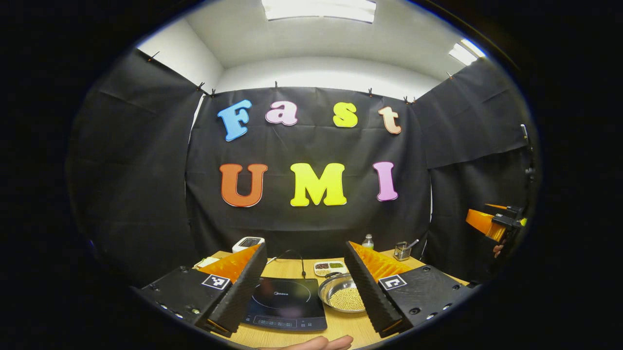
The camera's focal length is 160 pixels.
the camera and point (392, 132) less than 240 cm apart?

Yes.

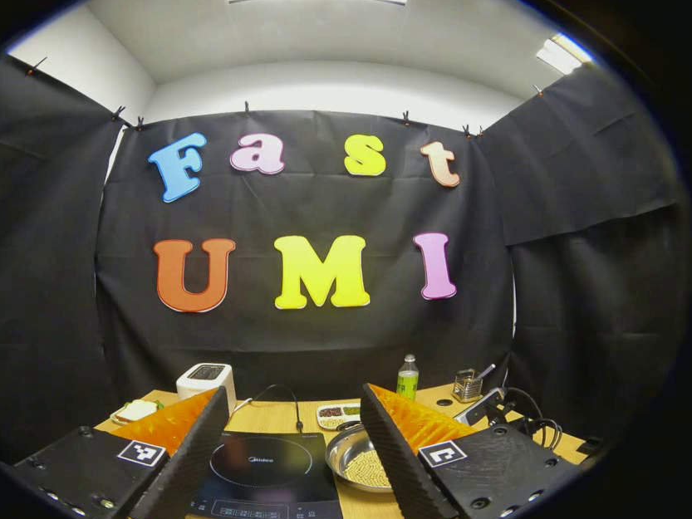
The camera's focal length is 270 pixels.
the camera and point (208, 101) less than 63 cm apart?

No.

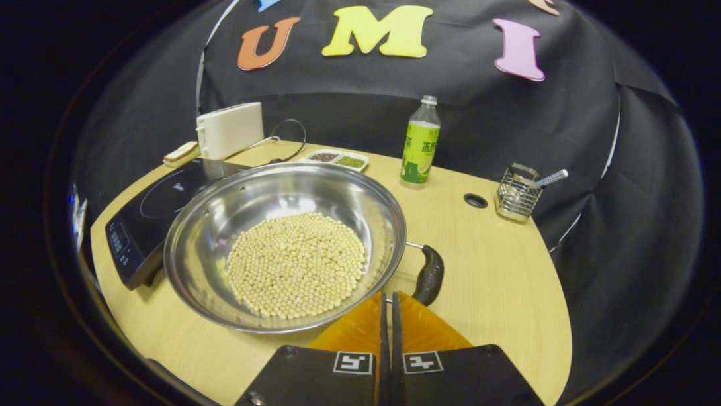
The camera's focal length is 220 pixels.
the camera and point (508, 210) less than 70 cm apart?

Yes.

